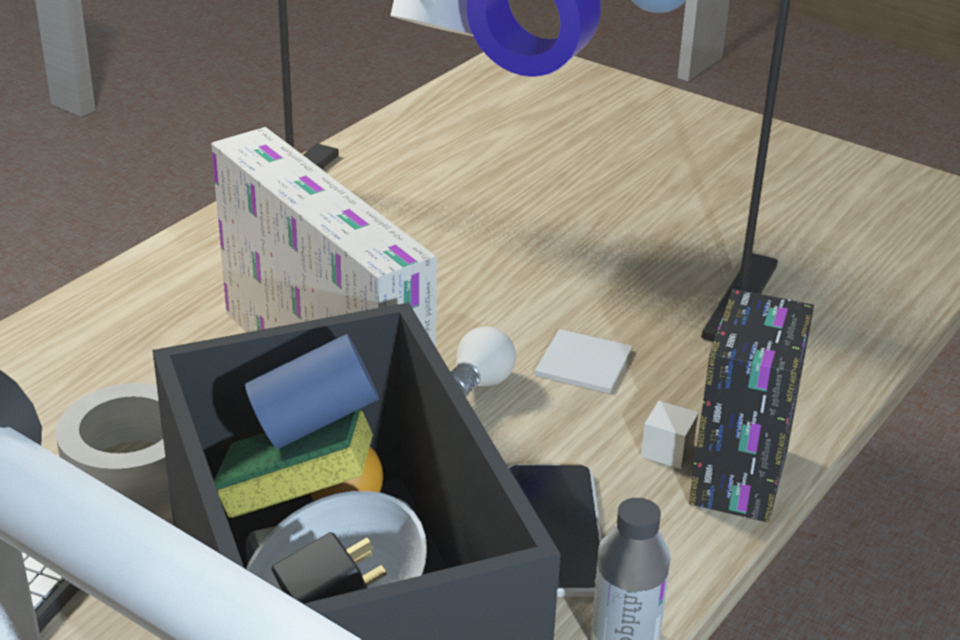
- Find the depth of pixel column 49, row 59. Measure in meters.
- I'd say 3.48 m.
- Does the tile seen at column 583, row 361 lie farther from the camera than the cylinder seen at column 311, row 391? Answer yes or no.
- yes
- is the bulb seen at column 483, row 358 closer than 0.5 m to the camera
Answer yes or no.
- no
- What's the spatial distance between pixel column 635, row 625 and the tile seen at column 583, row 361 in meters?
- Roughly 0.37 m.
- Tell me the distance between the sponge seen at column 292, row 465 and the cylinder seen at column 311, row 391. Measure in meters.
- Roughly 0.06 m in a straight line.
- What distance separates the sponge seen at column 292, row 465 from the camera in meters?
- Somewhere near 1.07 m.
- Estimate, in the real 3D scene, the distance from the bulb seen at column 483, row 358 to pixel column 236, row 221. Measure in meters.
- I get 0.26 m.
